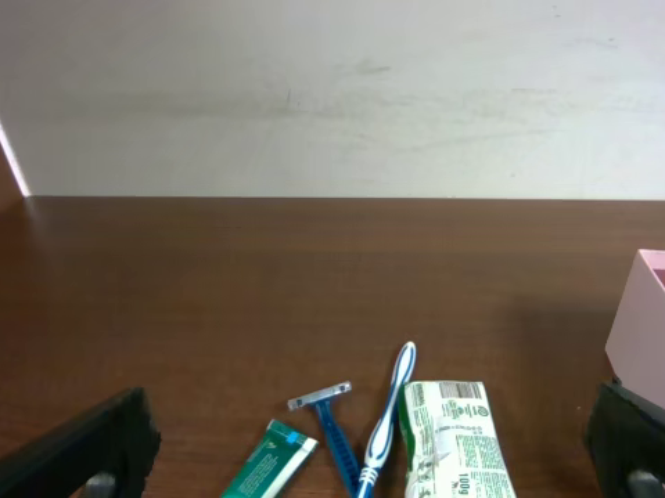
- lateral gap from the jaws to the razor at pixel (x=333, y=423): 3 centimeters left
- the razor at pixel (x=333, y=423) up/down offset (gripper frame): 16 centimeters down
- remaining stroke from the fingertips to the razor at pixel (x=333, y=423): 14 centimeters
